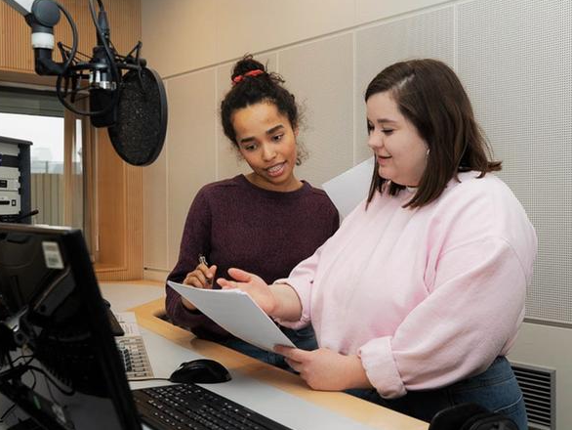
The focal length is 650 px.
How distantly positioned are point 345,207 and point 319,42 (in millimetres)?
1536

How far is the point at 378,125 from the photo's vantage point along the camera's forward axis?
4.69 ft

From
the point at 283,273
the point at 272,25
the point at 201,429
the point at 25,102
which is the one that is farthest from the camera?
the point at 25,102

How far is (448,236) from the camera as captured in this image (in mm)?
1266

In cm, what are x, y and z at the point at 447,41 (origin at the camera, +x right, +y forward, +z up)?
(67, 271, 72)

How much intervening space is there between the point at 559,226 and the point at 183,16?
2.94 meters

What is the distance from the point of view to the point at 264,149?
2.05 m

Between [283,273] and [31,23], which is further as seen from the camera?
[283,273]

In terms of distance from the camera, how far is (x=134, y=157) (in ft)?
4.82

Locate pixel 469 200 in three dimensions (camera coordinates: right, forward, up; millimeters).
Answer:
(360, 1273, 28)

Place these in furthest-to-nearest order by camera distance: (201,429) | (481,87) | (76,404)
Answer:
(481,87)
(201,429)
(76,404)

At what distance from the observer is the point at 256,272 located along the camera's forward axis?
207cm

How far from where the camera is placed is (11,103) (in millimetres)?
4525

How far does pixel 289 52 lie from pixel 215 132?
2.68ft

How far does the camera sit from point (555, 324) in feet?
7.80

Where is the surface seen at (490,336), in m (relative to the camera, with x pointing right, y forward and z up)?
(0.38, 1.19, -0.22)

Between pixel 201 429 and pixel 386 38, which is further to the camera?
pixel 386 38

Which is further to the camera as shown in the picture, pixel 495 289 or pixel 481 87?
pixel 481 87

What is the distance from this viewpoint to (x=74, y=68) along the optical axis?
4.65 ft

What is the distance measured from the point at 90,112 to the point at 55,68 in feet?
0.41

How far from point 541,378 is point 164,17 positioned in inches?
134

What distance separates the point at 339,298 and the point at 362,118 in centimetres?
182

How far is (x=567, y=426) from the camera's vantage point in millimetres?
2339
